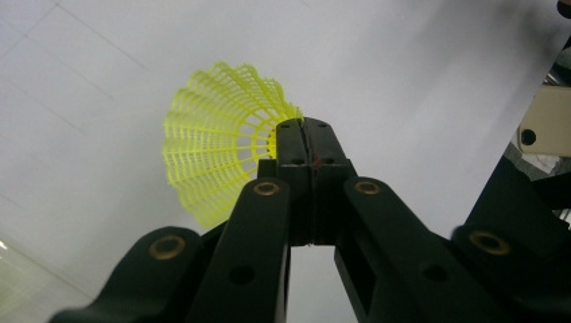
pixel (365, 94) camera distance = 23.8 centimeters
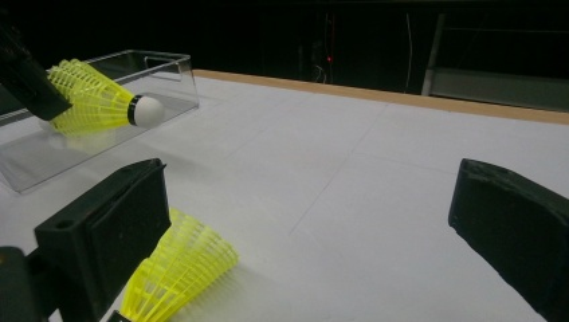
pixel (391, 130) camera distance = 34.7 centimeters
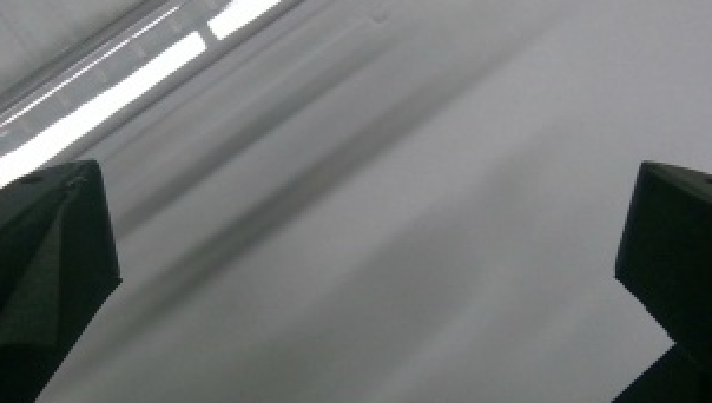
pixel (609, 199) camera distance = 13.4 centimeters
